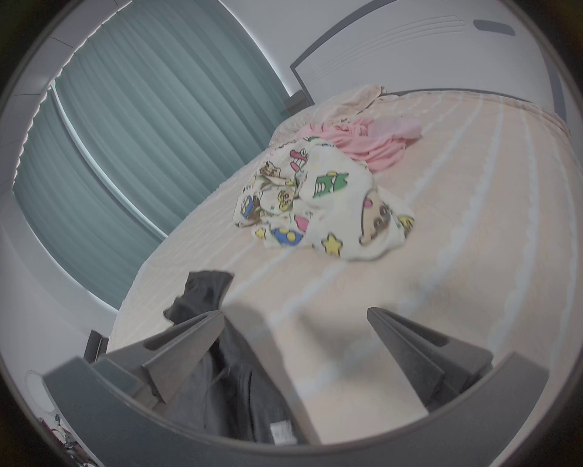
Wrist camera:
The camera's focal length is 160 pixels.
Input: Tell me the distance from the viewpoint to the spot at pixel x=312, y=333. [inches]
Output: The spot at pixel x=312, y=333 sits about 5.1in away.
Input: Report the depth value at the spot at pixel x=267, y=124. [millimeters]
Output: The spot at pixel x=267, y=124 sits about 1279mm away.
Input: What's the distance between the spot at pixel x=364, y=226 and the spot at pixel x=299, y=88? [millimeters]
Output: Best guess: 1481mm.
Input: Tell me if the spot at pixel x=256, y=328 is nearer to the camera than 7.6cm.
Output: no
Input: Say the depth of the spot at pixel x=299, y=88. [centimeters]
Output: Looks like 101.3cm.
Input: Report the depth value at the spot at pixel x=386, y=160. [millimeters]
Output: Estimated at 228mm.
